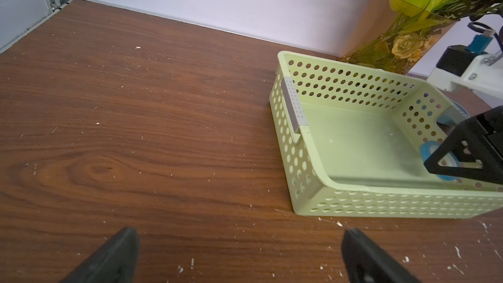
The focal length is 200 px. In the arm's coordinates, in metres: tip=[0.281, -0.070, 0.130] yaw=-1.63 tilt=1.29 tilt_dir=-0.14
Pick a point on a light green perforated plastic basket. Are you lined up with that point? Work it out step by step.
Light green perforated plastic basket: pixel (356, 171)
Spot straight below the gripper: (207, 282)
Error right in the picture ≈ 0.202 m
Error up in the picture ≈ 0.126 m
Picture right, in the arm's axes = (cos(yaw), sin(yaw)) = (cos(-1.63), sin(-1.63)) = (-0.059, -0.998)
Picture up, in the arm's axes = (-sin(yaw), cos(yaw)) = (0.998, -0.059)
Move = error right × picture right + error up × picture up = 0.202 × (-0.059, -0.998) + 0.126 × (0.998, -0.059) = (0.114, -0.209) m
New position = tip + move = (0.281, -0.070) + (0.114, -0.209) = (0.395, -0.279) m
Length of the move = √(0.114² + (-0.209)²) = 0.238 m
Lined up (within 0.02 m)? 0.238 ≥ 0.02, so no
